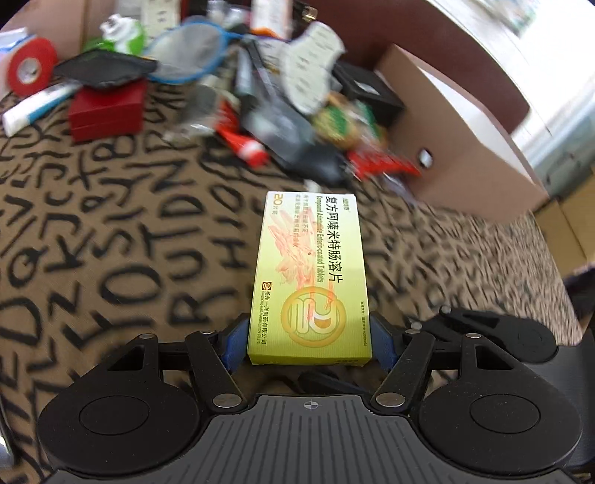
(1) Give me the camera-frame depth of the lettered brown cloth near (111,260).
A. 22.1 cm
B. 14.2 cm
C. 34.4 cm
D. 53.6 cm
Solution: B
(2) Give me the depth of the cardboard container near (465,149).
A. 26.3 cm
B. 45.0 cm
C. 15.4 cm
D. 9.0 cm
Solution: A
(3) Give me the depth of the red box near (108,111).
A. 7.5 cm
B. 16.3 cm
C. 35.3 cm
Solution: B
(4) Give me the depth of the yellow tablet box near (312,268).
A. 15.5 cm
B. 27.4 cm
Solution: A
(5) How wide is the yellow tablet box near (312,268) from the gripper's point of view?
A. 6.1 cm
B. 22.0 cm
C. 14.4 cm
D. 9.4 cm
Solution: A
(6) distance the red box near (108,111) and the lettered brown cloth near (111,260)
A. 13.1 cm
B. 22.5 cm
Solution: A
